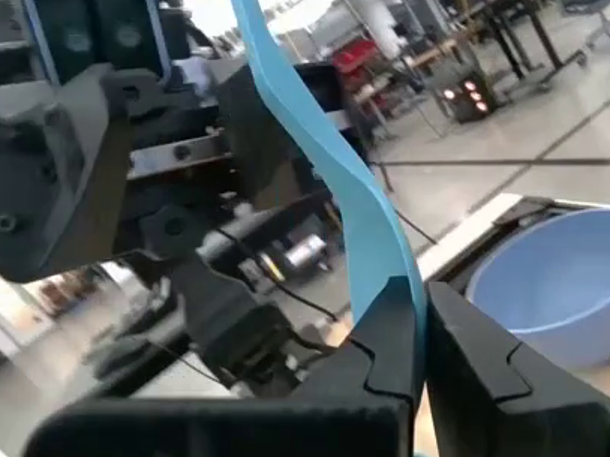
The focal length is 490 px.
* **viewer distance to the point at 516,62 (m):** 4.63
* **the blue utensil at pixel 322,156 range from camera (m):** 0.10
* **camera range to the point at 468,81 (m):** 4.70
* **the point at 541,89 z-depth (m):** 4.30
* **3D distance between the point at 516,62 and the blue utensil at pixel 322,156 (m):** 5.27
